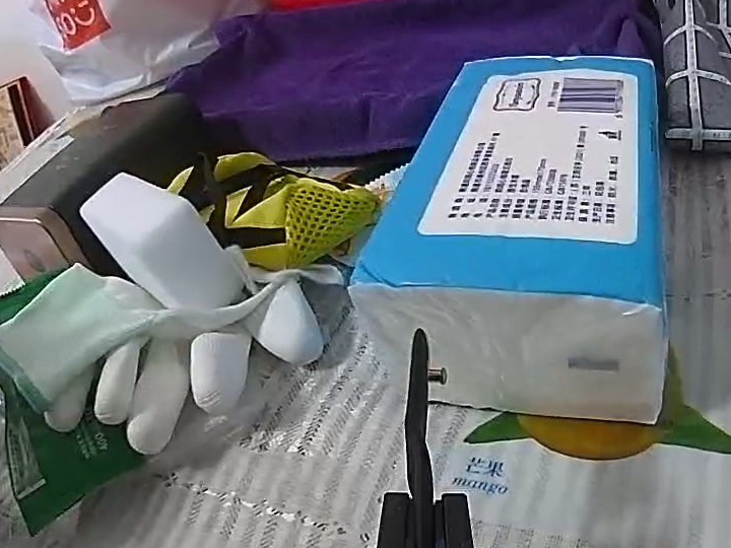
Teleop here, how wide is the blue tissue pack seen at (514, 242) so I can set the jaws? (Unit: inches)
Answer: I'd put it at 3.4 inches.
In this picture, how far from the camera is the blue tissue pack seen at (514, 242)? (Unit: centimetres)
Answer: The depth is 17.2 centimetres.
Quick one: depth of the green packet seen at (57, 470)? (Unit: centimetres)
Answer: It's 19.7 centimetres away.
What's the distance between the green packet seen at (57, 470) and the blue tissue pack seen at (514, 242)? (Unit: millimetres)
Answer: Approximately 177 millimetres.
